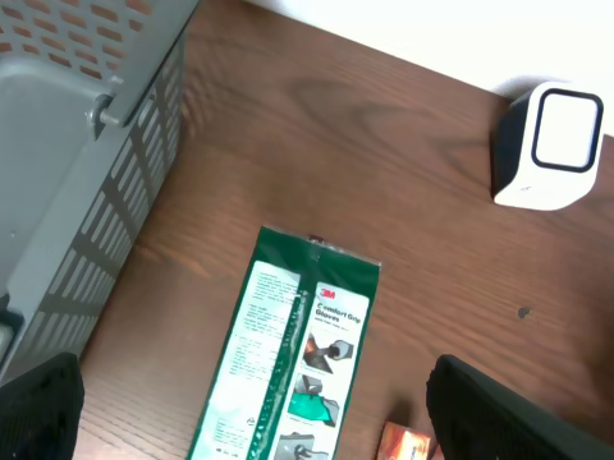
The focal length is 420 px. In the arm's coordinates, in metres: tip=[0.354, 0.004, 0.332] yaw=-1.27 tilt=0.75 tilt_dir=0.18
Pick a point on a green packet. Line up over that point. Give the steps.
Green packet: pixel (276, 406)
Spot straight below the gripper: (211, 356)
Error right in the image ≈ 0.065 m
Error up in the image ≈ -0.046 m
Image right, in the arm's axes = (cos(yaw), sin(yaw)) = (cos(-1.27), sin(-1.27)) = (0.296, -0.955)
Image up, in the arm's axes = (-sin(yaw), cos(yaw)) = (0.955, 0.296)
Move = error right × image right + error up × image up = 0.065 × (0.296, -0.955) + (-0.046) × (0.955, 0.296) = (-0.025, -0.076) m
Goal = tip + move = (0.354, 0.004) + (-0.025, -0.076) = (0.329, -0.072) m
Length of the move = √((-0.025)² + (-0.076)²) = 0.080 m
Lined up to begin with (within 0.02 m)? 0.080 ≥ 0.02, so no
